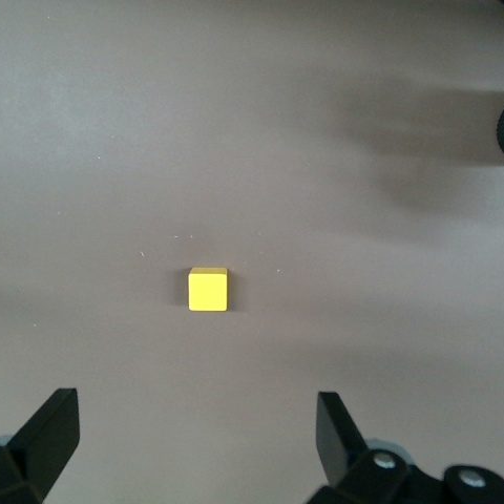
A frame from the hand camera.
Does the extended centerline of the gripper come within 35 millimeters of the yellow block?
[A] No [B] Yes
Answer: [B]
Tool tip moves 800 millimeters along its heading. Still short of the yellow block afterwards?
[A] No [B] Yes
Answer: [A]
